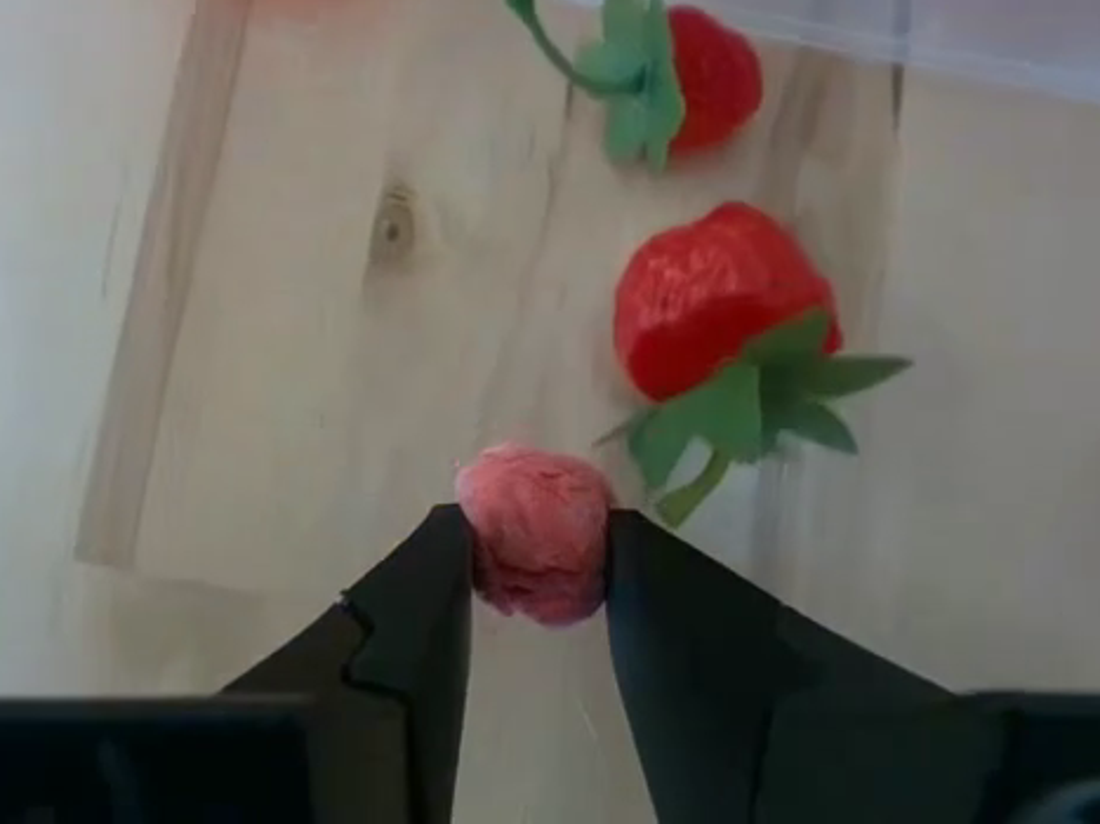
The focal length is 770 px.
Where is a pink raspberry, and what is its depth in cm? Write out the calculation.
Location: (535, 500)
Opposite edges: (521, 613), (538, 451)
Size in the image = √((538 − 521)² + (613 − 451)²) = 163 px
Physical size ≈ 2.2 cm
Depth = focal length × physical size / size in the image = 770 × 2.2 / 163 = 10.4 cm
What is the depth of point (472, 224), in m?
0.136
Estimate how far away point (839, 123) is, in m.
0.131
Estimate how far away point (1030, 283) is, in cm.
12.4
